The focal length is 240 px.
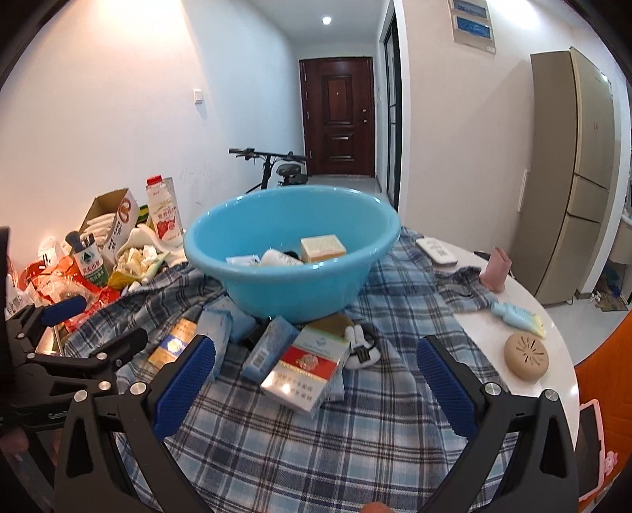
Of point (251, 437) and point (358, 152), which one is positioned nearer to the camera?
point (251, 437)

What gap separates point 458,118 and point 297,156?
1.072 m

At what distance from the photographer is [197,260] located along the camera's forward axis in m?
0.240

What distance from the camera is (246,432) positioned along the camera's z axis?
19.7 centimetres

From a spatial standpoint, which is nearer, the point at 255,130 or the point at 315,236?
the point at 315,236

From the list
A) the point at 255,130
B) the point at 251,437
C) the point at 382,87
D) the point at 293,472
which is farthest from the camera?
the point at 382,87

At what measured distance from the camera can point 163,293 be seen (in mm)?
322

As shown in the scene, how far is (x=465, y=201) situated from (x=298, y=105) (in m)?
2.998

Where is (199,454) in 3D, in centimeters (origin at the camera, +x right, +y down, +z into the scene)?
(-11.7, 19.0, 16.8)

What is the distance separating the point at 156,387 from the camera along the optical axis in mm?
64

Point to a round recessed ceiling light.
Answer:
(326, 19)

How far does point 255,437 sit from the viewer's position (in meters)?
0.192

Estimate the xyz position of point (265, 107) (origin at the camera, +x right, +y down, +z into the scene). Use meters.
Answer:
(-0.509, -1.614, 2.043)

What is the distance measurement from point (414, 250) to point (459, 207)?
130.4cm

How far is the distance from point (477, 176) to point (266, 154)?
138.4cm

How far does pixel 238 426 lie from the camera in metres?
0.201

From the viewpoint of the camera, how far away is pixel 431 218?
152.3 centimetres

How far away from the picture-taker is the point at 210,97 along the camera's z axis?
1.189 meters
